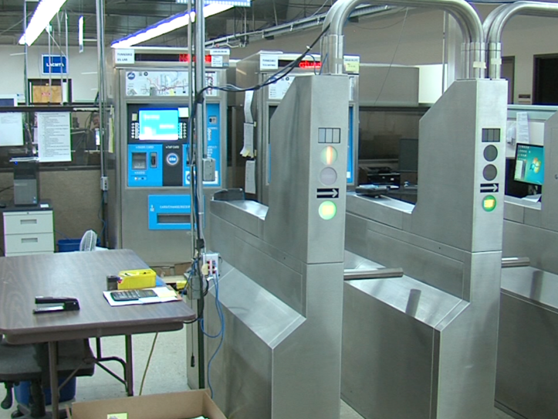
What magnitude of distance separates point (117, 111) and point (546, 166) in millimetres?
3602

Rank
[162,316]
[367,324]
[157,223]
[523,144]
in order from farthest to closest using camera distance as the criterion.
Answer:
[157,223] → [523,144] → [367,324] → [162,316]

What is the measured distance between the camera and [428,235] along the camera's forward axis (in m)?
2.96

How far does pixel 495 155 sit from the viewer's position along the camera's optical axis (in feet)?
8.80

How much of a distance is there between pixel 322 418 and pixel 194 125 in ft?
4.17

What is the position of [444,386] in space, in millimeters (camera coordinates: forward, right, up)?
(2769, 634, -674)

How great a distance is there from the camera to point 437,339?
274 centimetres

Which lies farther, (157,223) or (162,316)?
(157,223)

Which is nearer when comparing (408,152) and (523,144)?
(523,144)

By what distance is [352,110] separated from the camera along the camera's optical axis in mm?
5934

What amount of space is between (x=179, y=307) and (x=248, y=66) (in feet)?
11.9

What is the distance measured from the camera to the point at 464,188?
8.90ft

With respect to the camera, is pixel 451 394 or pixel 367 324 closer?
pixel 451 394

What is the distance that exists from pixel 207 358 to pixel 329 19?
1.70 m

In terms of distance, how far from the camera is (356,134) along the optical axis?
5.91m

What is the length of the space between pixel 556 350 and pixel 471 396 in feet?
1.78

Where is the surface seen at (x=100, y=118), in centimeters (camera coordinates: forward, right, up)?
(637, -155, 79)

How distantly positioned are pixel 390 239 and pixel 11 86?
57.0 ft

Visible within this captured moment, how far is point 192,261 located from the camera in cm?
298

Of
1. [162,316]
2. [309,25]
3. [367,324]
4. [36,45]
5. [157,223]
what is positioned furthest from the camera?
[36,45]

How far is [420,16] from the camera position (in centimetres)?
1113

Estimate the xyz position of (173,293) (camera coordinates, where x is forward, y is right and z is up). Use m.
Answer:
(2.91, -0.42, -0.33)

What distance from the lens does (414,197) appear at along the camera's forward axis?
18.5ft
